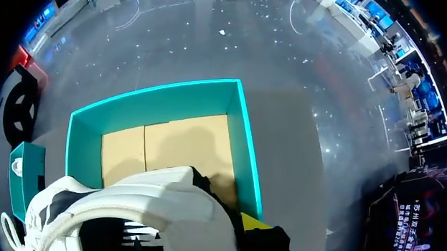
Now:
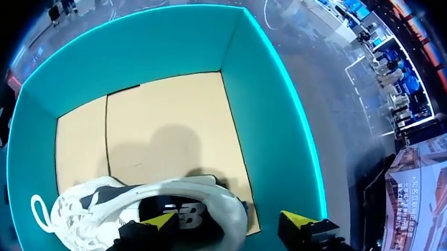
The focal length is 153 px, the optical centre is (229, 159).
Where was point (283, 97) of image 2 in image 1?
[248, 158]
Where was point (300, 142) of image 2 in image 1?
[253, 184]
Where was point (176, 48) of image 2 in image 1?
[193, 103]
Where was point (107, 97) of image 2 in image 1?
[145, 126]
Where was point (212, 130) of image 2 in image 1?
[217, 159]
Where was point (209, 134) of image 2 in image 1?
[214, 162]
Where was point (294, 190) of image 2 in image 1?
[251, 207]
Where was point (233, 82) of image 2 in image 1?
[232, 128]
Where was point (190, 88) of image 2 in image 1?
[204, 127]
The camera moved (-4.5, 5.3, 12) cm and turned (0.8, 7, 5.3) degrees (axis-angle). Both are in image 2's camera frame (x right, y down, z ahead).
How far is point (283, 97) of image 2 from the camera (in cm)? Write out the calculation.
Match in image 1: (248, 158)
Lens distortion: too large to triangulate
Depth ≈ 11.7 cm
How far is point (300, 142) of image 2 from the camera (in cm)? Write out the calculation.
Match in image 1: (253, 184)
Lens distortion: too large to triangulate
Depth ≈ 11.1 cm
